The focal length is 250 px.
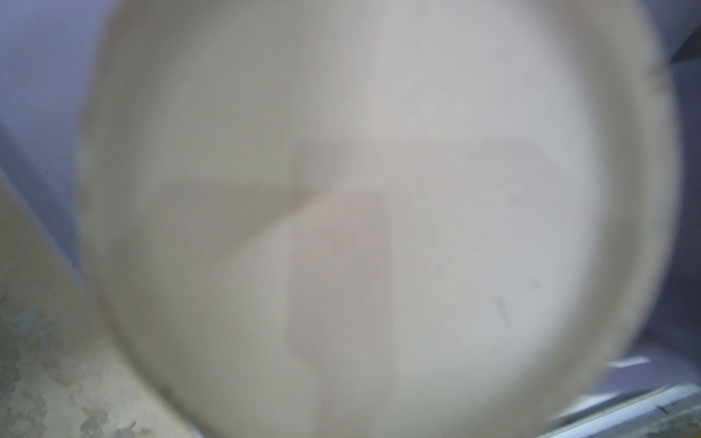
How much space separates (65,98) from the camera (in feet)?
0.377

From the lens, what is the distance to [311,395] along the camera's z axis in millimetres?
71

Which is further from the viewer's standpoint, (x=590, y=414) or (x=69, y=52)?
(x=590, y=414)

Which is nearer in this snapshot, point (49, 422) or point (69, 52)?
point (69, 52)

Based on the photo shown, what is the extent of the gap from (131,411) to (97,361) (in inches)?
1.44

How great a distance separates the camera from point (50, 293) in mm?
138

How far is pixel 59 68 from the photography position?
4.43 inches

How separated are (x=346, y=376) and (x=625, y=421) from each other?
202mm

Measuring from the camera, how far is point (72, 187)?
0.123 meters

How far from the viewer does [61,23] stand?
10.9 centimetres

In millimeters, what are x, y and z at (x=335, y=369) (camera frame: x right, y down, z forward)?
(0, 45, 75)

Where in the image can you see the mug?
[371, 212]

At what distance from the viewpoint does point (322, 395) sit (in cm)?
7.0

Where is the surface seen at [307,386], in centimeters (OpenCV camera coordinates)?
(-0.9, 4.9, 7.3)

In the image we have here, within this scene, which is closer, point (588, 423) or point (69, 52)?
point (69, 52)

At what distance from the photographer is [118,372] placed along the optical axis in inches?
5.80

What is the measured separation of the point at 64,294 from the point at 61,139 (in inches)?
3.22

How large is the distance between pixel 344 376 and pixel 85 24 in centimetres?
17.3
